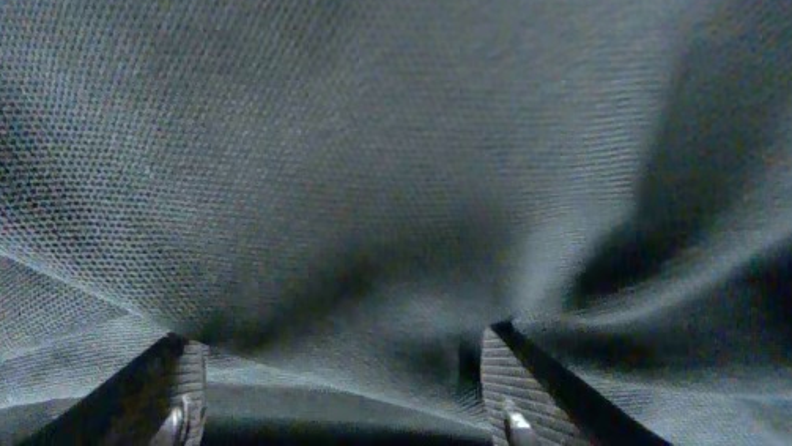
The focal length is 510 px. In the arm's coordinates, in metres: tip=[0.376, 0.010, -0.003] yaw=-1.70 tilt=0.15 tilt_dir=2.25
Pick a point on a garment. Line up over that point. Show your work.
Garment: pixel (307, 122)
Going straight down, the gripper lands at: (355, 331)
Error right in the picture ≈ -0.008 m
Error up in the picture ≈ 0.043 m
Picture right, in the arm's axes = (cos(yaw), sin(yaw)) = (cos(-1.70), sin(-1.70)) = (-0.129, -0.992)
Picture up, in the arm's axes = (-sin(yaw), cos(yaw)) = (0.992, -0.129)
Move = error right × picture right + error up × picture up = -0.008 × (-0.129, -0.992) + 0.043 × (0.992, -0.129) = (0.044, 0.002) m
Target = tip + move = (0.376, 0.010) + (0.044, 0.002) = (0.420, 0.012) m
Distance to move = √(0.044² + 0.002²) = 0.044 m
Lined up before the move (within 0.02 m)? 0.044 ≥ 0.02, so no
